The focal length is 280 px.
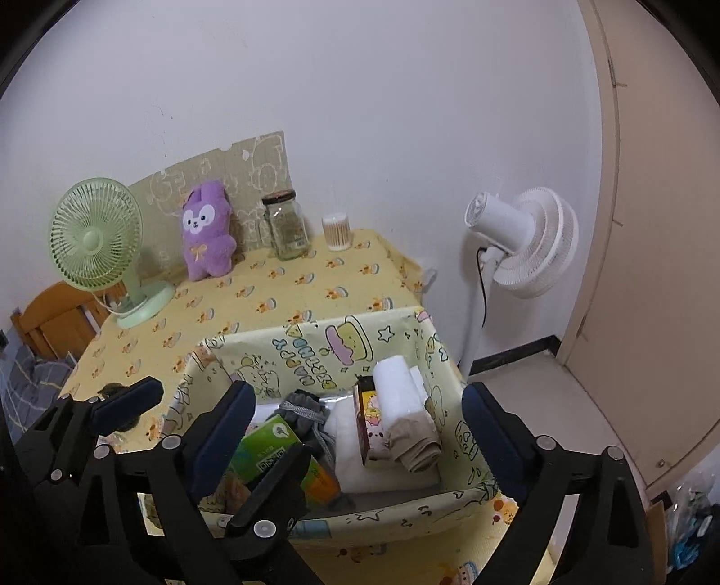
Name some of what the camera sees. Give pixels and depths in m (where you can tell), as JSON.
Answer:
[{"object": "white floor fan", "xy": [526, 239], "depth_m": 0.538}, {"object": "small pink box", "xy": [371, 414], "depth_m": 0.183}, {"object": "purple plush toy", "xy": [207, 234], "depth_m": 0.521}, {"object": "glass jar", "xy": [285, 230]}, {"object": "wooden chair", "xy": [49, 320]}, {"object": "green tissue pack", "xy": [265, 446], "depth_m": 0.163}]

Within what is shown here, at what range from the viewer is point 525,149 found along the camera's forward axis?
1.966 ft

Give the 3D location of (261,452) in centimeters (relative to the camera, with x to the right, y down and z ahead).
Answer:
(-6.4, 9.7, 16.0)

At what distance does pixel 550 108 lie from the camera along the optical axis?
0.518m

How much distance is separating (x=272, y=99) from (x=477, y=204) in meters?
0.526

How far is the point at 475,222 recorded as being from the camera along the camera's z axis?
1.805 feet

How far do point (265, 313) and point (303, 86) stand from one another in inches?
19.94

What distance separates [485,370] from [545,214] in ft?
2.666

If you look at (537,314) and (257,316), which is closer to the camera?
(257,316)

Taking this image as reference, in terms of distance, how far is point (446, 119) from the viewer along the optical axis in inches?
21.53

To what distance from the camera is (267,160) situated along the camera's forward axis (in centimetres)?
55.1

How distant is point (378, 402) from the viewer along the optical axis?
0.188 meters

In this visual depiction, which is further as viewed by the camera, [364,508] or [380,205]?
[380,205]

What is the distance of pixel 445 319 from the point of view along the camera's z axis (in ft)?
2.944

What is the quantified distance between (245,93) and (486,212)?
1.968 feet

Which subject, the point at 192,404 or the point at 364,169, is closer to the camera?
the point at 192,404

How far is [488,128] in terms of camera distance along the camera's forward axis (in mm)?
563

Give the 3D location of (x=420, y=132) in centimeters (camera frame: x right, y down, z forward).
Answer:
(15.3, -42.8, 56.2)
